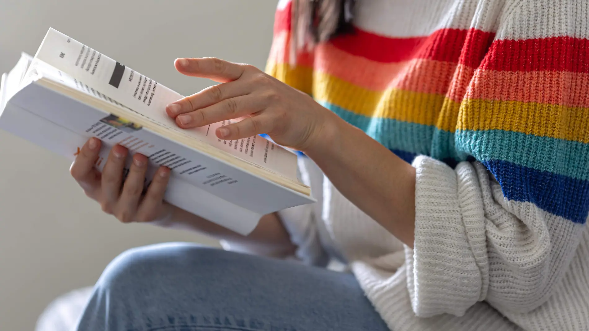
> Check whether the distance from the camera to the ribbed cuff at [441, 244] is below 40 inches. (Y/N)
Y.
> What's the z-distance of the book page at [150, 99] from the camera? Give it in inches. Digits only.
19
> how far away is the point at [400, 201] from the camera in this shot
Give it in inches. Digits only.
21
> i need the depth for the point at [478, 103]
Give it in inches. Digits only.
20
> If you stretched a string from the book page at [150, 99] straight to the ribbed cuff at [441, 244], how long would it be? Give it in inches. Digits only.
10
> What distance separates the point at [188, 117] from the camera? Give it in inches. Digits only.
19
> depth of the point at [584, 145]
Give it in inches. Digits only.
20
